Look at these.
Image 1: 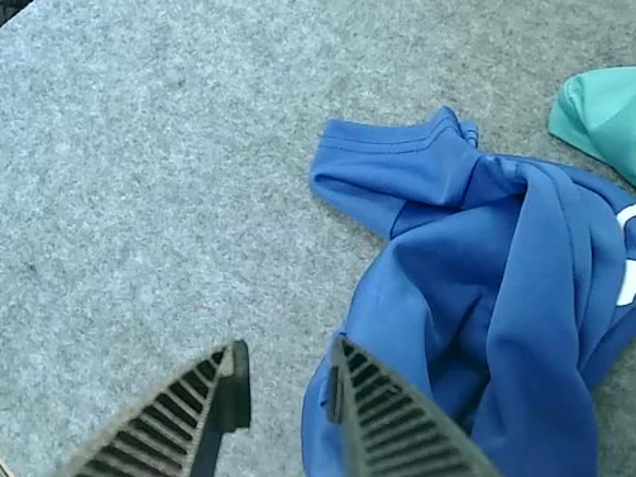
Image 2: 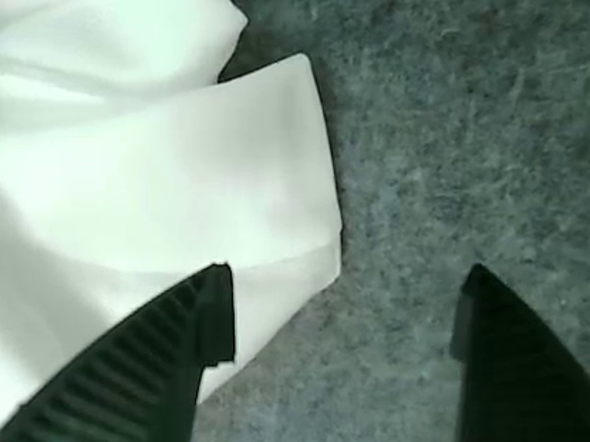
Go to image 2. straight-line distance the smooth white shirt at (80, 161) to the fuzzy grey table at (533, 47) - 0.110 metres.
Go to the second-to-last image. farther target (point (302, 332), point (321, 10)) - Point (321, 10).
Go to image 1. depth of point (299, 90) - 0.352 metres.
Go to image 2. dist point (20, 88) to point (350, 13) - 0.077 metres.
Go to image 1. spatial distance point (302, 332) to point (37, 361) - 0.148 metres.
